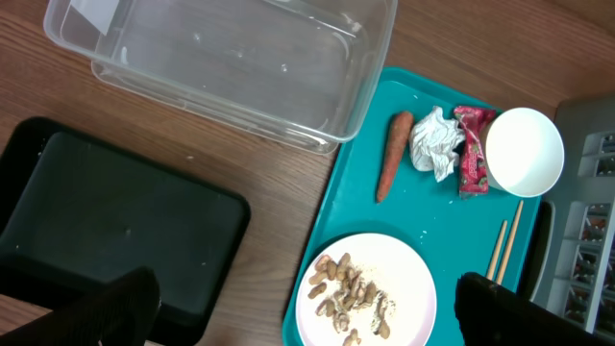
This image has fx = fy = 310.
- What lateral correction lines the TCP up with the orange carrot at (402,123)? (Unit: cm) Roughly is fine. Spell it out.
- Right: twelve centimetres.
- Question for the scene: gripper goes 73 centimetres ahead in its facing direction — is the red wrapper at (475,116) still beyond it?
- Nope.
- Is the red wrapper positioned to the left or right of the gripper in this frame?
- Right.
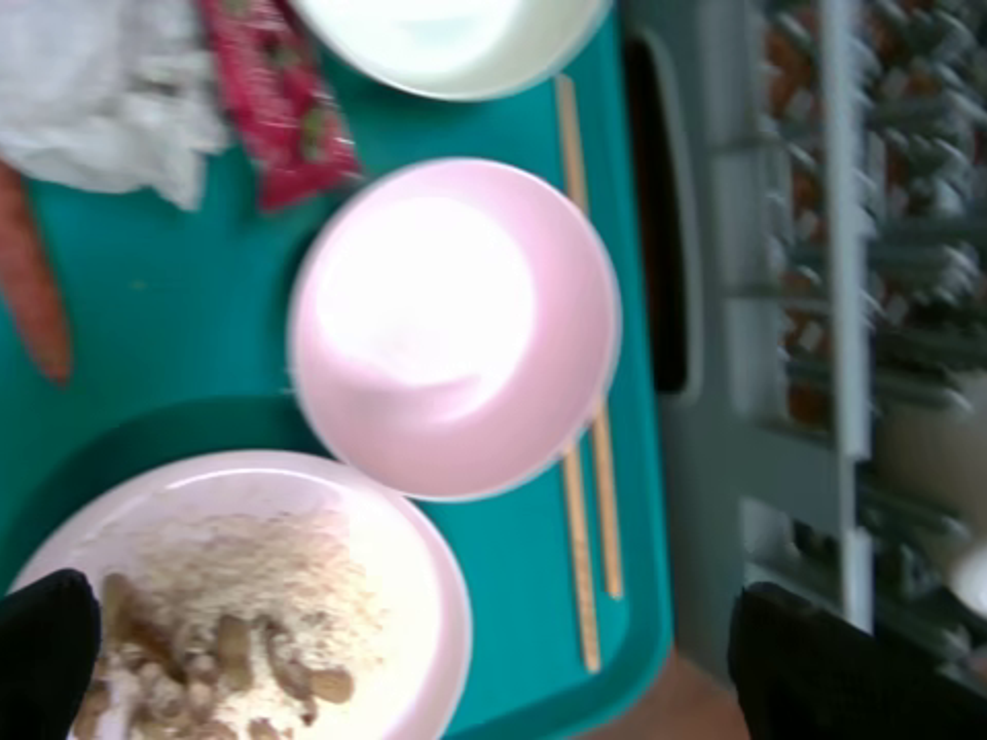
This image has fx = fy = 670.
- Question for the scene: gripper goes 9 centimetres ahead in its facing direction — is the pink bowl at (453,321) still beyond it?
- Yep.
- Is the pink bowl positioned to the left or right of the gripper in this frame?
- Right.
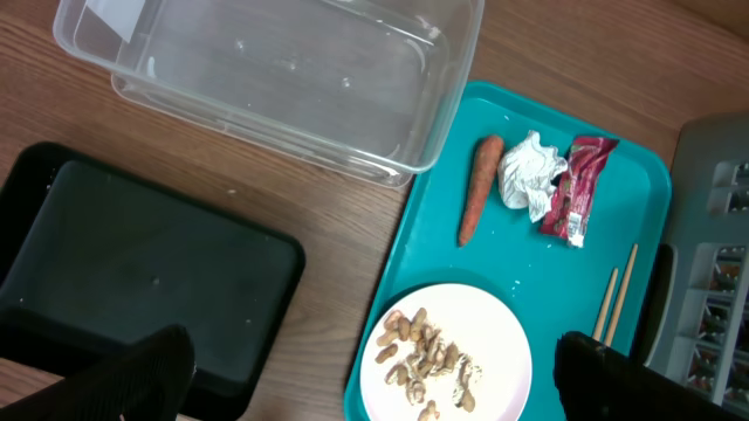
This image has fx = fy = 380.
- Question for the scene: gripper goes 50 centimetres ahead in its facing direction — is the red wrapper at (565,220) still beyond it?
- Nope.
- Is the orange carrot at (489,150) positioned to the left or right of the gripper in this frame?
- Right.
